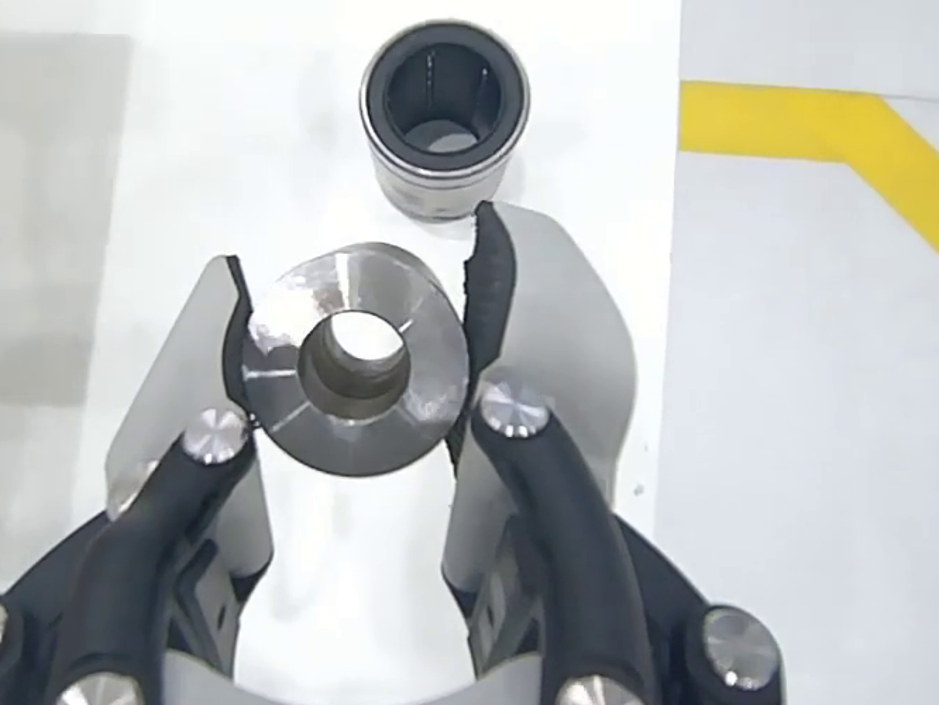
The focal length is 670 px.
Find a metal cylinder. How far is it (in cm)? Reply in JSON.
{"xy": [443, 96], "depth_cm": 24.8}
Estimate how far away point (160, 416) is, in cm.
9.3
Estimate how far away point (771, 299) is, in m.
0.844
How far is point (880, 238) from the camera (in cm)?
83.8
